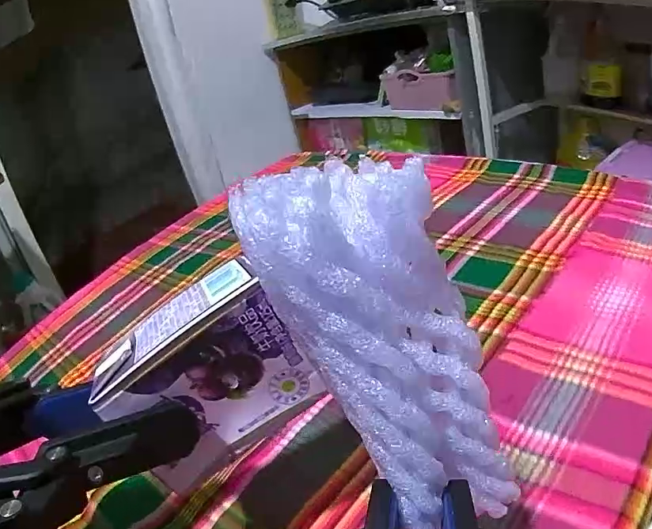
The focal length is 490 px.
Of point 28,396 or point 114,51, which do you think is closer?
point 28,396

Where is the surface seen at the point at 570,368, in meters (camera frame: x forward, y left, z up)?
(0.232, -0.130, -0.052)

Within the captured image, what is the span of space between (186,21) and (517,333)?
1.430 metres

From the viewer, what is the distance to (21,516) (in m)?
0.088

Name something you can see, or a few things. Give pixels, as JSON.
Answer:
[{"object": "white foam fruit net", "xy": [371, 326]}]

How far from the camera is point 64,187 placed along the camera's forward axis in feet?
9.410

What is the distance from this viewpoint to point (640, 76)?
38.67 inches

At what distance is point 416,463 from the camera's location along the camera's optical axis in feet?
0.319

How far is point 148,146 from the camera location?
314.8 centimetres

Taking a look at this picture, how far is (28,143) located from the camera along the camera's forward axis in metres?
2.663

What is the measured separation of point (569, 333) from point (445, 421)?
185mm

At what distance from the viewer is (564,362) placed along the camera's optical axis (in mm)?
237

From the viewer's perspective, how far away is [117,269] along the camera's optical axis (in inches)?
22.07

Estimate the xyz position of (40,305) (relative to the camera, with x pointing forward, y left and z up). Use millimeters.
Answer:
(1262, 847, -69)

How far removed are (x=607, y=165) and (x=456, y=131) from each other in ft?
1.335

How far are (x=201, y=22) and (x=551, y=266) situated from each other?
1391 mm

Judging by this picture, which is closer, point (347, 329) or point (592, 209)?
point (347, 329)

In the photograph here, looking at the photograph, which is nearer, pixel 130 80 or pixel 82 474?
pixel 82 474
